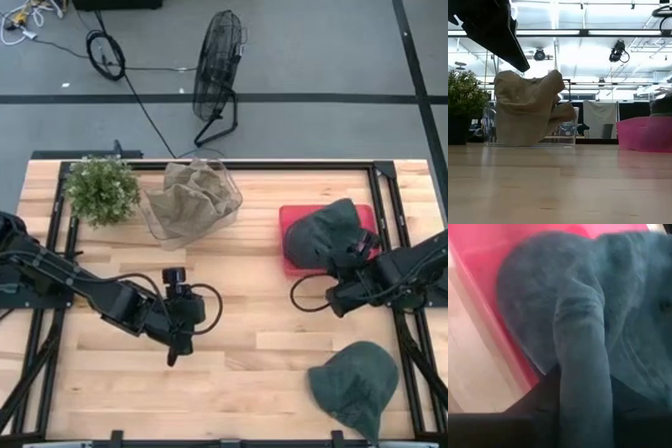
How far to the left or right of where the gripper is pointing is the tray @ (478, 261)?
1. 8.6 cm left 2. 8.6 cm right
1

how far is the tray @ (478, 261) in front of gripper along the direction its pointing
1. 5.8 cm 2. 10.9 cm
2

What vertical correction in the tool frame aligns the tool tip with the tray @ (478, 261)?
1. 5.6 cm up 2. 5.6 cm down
1

